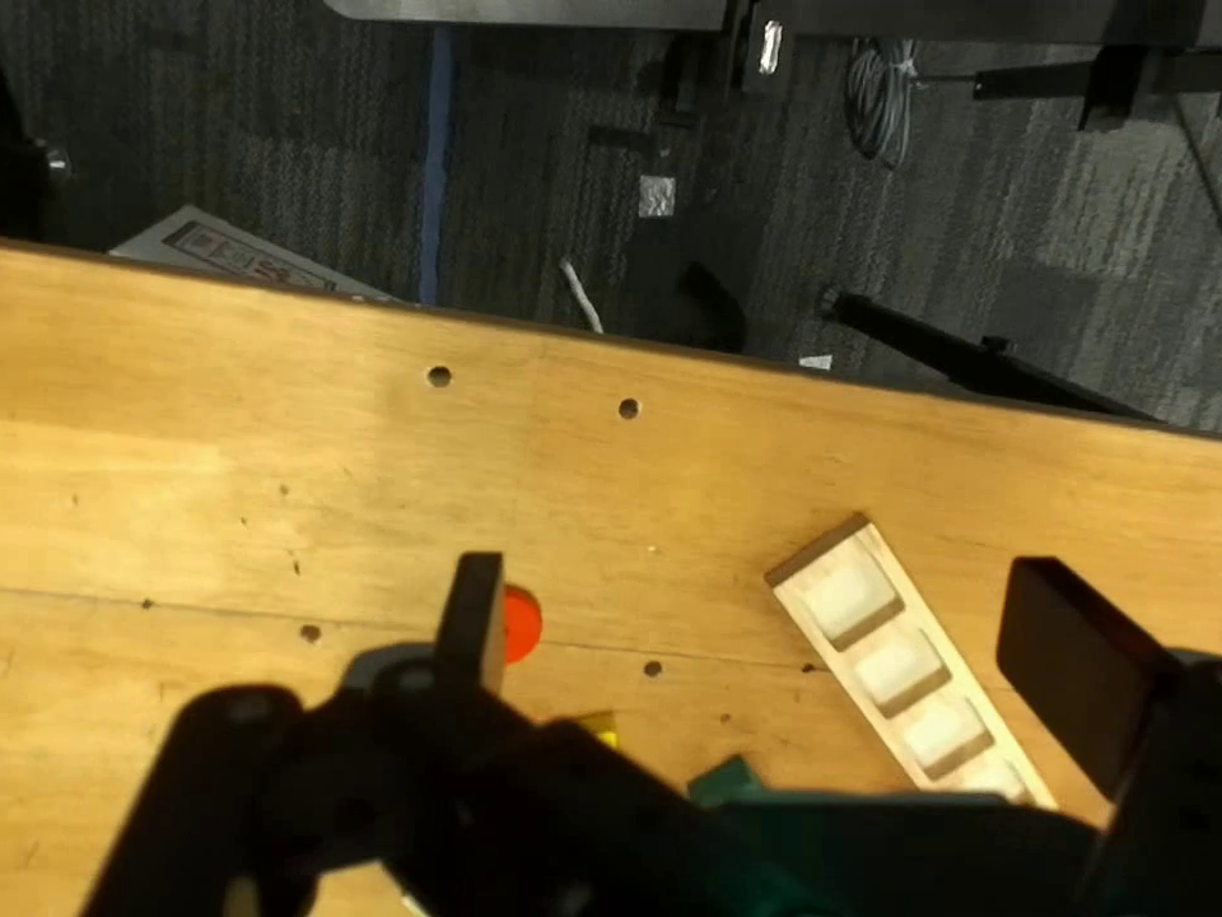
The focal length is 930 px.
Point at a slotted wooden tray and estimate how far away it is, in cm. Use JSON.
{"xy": [955, 682], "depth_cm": 45.4}
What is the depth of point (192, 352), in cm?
36.1
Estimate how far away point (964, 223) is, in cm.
132.2
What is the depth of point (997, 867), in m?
0.09
